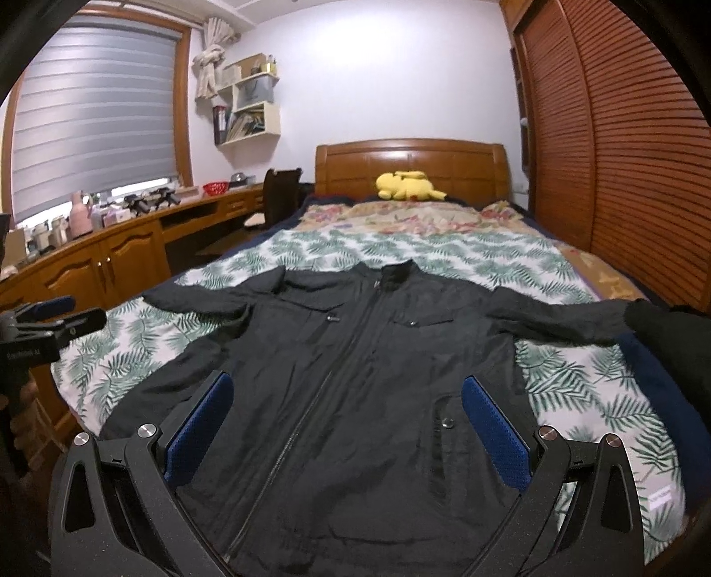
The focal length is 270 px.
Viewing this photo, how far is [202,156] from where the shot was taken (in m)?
1.800

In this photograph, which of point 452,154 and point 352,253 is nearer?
point 352,253

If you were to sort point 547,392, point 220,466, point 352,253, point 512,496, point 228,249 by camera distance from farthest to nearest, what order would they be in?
point 228,249 > point 352,253 > point 547,392 > point 220,466 > point 512,496

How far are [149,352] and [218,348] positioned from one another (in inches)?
6.28

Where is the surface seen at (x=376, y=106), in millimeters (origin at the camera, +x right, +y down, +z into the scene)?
(219, -1443, 1732)

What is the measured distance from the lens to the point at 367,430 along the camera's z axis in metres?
0.254

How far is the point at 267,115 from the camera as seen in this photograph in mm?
1757

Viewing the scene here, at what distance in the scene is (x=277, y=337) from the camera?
1.465ft

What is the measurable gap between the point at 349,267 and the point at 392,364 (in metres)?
0.448

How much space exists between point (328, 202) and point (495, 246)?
4.016ft

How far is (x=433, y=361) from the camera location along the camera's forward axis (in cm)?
36.5

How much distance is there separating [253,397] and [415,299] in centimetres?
37.5

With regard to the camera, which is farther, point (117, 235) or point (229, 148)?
point (229, 148)

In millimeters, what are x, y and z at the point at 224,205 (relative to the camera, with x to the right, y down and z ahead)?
(-831, -602, 1639)

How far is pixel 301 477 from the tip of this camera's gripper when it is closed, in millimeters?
152

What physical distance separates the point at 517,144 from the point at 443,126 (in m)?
0.601

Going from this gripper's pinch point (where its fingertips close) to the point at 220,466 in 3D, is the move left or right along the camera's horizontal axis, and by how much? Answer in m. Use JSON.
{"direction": "left", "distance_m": 0.124}

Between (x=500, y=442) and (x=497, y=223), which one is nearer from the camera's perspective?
(x=500, y=442)

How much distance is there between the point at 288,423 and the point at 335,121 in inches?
86.15

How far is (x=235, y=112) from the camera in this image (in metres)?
1.776

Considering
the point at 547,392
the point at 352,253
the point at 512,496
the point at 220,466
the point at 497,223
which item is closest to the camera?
the point at 512,496

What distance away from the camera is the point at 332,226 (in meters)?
1.372

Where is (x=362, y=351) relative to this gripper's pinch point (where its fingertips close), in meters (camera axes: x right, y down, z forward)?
(0.020, 0.050, 0.276)

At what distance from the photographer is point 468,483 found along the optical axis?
177 millimetres

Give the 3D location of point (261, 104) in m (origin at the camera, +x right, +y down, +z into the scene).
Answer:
(-0.689, -1.504, 1.705)

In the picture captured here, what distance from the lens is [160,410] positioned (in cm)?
25.3

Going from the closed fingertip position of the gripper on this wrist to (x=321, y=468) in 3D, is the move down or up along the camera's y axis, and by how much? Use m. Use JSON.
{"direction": "down", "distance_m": 0.121}
